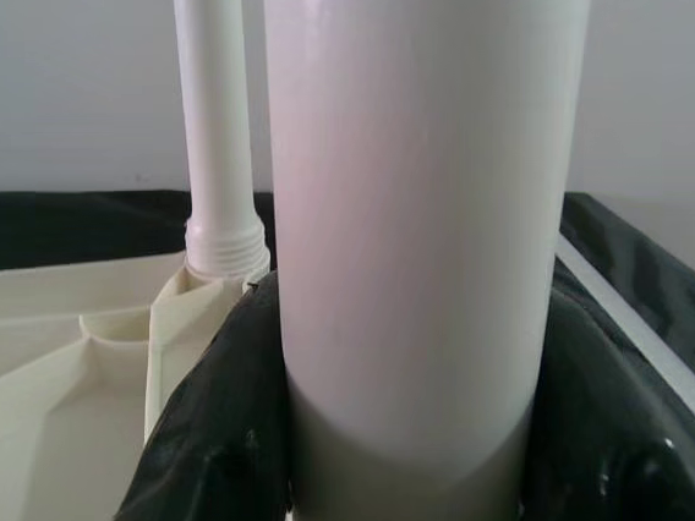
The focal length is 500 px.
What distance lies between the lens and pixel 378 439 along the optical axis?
62mm

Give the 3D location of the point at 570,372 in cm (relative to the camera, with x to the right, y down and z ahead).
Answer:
(2.8, 1.4, 6.3)

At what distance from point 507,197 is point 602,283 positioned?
503mm

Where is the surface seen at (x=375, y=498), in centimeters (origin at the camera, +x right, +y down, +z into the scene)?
(0.4, 3.1, 6.4)

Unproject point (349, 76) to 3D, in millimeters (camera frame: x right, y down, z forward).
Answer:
(0, -21, 54)

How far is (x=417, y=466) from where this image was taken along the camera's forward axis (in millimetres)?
62

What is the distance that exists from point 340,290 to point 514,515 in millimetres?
42

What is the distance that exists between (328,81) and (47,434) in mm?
297

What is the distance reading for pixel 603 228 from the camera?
1.906ft

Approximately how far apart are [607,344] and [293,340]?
4.2 centimetres

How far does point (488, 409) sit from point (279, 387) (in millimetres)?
27

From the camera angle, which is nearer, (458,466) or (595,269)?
(458,466)

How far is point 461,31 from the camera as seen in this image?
51mm

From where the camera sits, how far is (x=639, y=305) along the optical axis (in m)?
0.46

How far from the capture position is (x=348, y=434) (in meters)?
0.06

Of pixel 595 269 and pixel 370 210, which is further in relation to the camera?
pixel 595 269

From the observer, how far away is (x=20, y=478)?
258mm

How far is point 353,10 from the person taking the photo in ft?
0.17

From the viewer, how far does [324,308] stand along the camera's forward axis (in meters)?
0.06

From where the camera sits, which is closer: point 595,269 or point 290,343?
point 290,343
